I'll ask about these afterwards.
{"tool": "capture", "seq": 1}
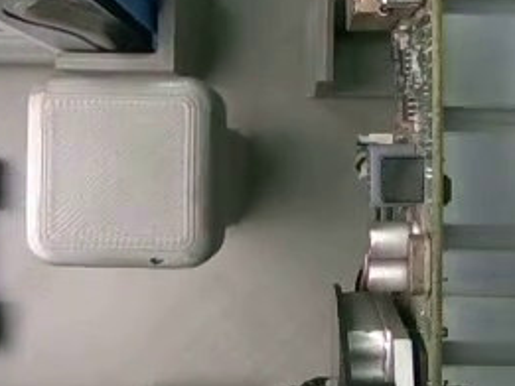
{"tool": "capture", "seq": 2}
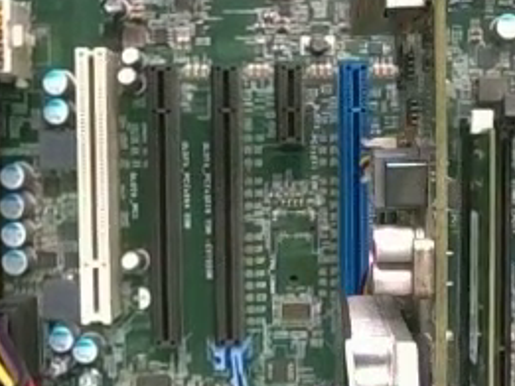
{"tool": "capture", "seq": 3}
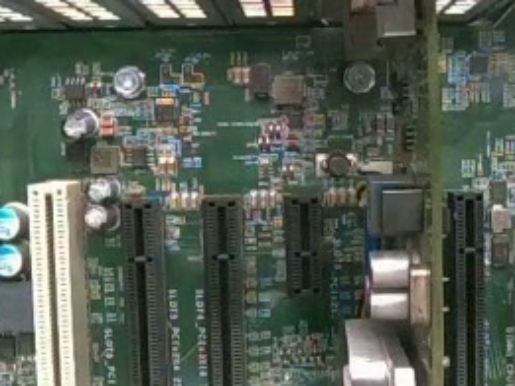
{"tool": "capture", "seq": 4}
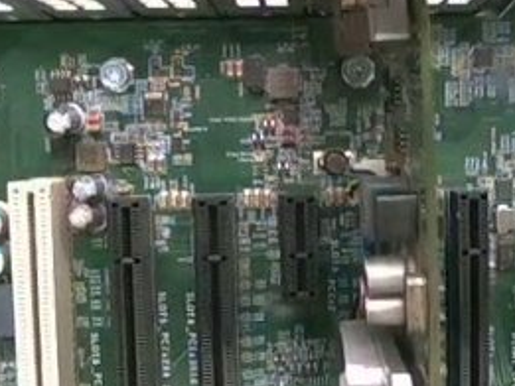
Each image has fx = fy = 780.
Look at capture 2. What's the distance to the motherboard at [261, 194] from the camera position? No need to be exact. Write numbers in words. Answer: two hundred fifty-six millimetres
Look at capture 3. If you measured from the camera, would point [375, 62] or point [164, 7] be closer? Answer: point [164, 7]
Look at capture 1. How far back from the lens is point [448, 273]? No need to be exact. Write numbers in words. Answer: two hundred fifty-eight millimetres
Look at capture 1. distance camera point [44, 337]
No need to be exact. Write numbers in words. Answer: two hundred sixty-four millimetres
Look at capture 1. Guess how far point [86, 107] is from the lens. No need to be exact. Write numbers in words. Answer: one hundred eighteen millimetres
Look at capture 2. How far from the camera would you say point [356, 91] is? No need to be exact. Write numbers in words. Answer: two hundred forty-nine millimetres
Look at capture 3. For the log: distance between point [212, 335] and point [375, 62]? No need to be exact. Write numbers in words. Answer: eighty-two millimetres
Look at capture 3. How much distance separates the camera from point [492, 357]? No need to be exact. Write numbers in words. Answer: two hundred millimetres
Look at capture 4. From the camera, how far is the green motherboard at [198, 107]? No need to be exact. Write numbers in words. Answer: one hundred ninety-two millimetres
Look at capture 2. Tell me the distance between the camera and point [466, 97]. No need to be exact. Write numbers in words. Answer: two hundred fifty millimetres
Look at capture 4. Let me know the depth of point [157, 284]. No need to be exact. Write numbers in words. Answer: one hundred ninety-five millimetres
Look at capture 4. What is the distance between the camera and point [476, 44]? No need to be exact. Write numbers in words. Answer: one hundred eighty-six millimetres
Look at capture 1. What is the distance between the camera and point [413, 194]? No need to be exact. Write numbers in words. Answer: one hundred thirty-seven millimetres
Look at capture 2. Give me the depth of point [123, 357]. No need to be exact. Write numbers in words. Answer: two hundred sixty-one millimetres
